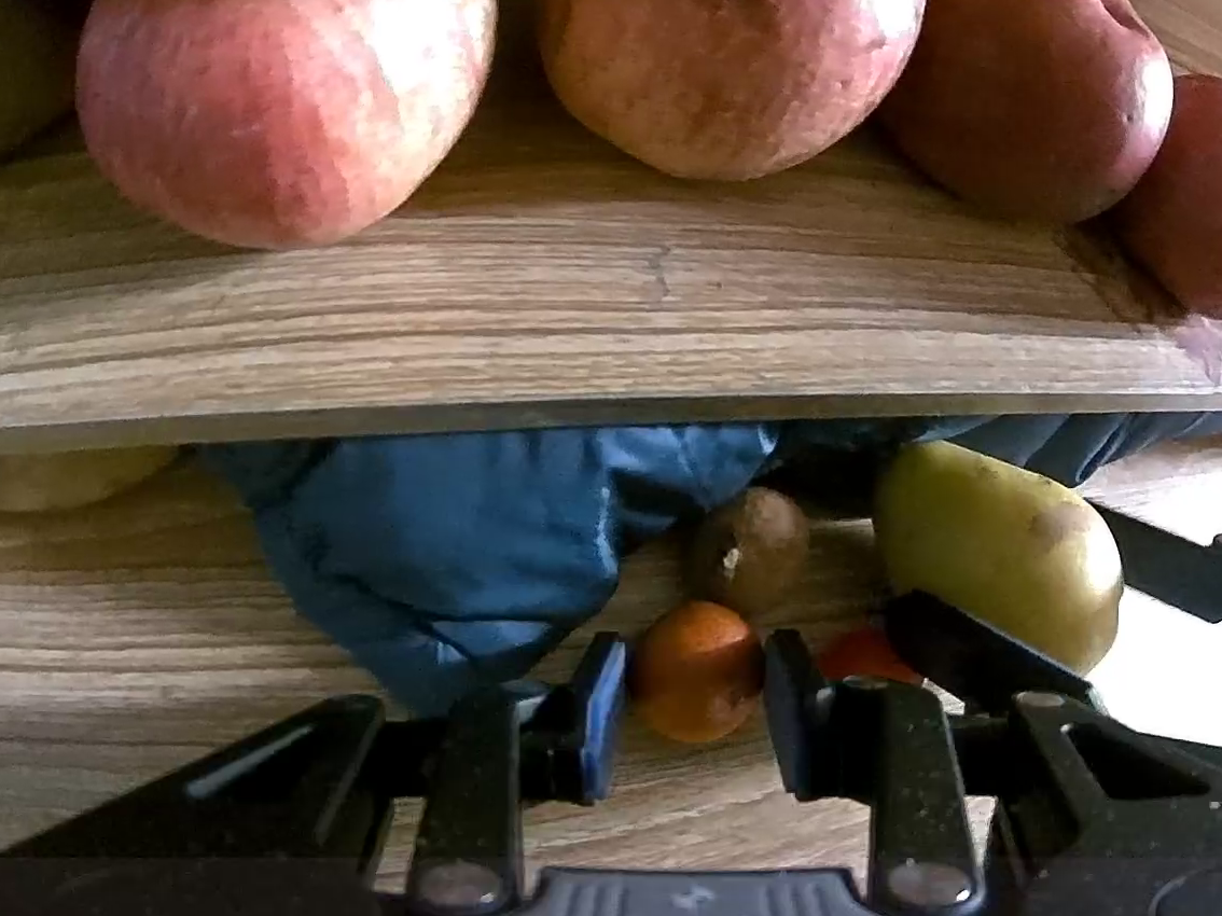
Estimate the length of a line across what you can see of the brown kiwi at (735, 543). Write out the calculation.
Real size ≈ 2.5 cm
Endpoints: (697, 529), (802, 570)
Size in pixels = √((802 − 697)² + (570 − 529)²) = 113 px
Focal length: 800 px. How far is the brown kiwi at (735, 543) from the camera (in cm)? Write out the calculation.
Depth = focal length × real size / size in pixels = 800 × 2.5 / 113 = 17.7 cm
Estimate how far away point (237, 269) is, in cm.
11.3
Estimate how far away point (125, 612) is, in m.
0.144
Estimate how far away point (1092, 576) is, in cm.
15.7
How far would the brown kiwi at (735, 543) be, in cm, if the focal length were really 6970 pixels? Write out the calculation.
Depth = focal length × real size / size in pixels = 6970 × 2.5 / 113 = 154.2 cm
